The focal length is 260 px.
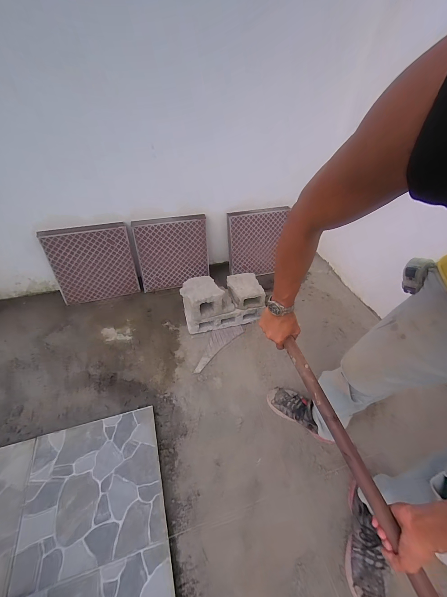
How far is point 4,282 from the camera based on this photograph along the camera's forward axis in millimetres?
1212

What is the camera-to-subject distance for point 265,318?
2.117 feet

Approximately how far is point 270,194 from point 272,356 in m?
0.848

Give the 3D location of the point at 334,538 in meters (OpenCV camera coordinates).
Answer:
(0.327, 0.704, 0.750)

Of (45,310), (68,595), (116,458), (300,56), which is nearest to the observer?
(68,595)

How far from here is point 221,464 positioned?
868 mm

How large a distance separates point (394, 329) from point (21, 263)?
58.40 inches

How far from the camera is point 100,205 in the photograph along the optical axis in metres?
1.085

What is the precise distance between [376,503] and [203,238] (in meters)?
1.197

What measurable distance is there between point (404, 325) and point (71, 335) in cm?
126.3

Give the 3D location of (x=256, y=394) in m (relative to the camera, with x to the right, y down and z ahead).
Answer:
(0.137, 0.396, 1.054)

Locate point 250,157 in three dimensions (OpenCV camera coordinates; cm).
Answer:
(11.6, -60.7, 110.1)

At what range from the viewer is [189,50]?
431mm

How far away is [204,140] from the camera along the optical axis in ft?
2.779

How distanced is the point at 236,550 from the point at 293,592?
0.545 ft

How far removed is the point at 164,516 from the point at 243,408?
16.37 inches

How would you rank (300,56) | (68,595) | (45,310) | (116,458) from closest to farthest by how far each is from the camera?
(68,595), (116,458), (300,56), (45,310)

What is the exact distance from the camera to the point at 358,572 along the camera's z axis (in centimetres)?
67.7

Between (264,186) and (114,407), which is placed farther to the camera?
(264,186)

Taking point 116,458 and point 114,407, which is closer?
point 116,458

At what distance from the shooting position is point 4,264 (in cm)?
116.6

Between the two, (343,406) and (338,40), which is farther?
(338,40)

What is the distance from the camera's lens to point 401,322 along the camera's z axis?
54.9 cm
